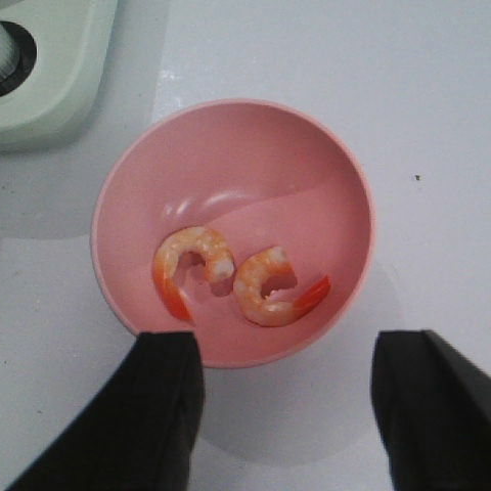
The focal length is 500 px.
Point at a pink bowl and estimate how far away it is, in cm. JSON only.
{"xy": [254, 171], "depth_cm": 28.4}
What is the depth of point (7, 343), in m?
0.279
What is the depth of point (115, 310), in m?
0.222
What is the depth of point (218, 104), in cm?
25.2
